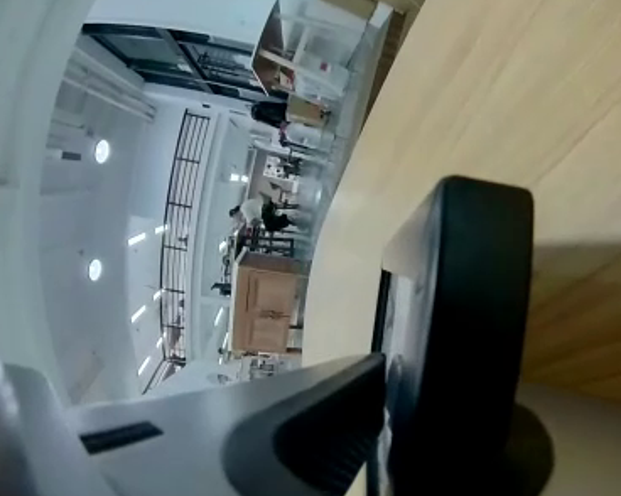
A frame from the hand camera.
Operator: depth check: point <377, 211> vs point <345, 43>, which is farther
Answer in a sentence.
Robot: Measured from the camera, the farther of point <377, 211> and point <345, 43> is point <345, 43>.
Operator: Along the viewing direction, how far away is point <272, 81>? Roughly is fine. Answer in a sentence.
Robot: The distance from the camera to point <272, 81> is 257 centimetres.
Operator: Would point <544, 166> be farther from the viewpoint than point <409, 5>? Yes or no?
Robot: no
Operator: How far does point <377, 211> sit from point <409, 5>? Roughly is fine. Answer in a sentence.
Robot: The distance from point <409, 5> to point <377, 211> is 200 centimetres.
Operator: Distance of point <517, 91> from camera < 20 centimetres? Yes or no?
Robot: yes
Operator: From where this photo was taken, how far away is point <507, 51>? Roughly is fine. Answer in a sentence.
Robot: The estimated depth of point <507, 51> from the camera is 8 centimetres.
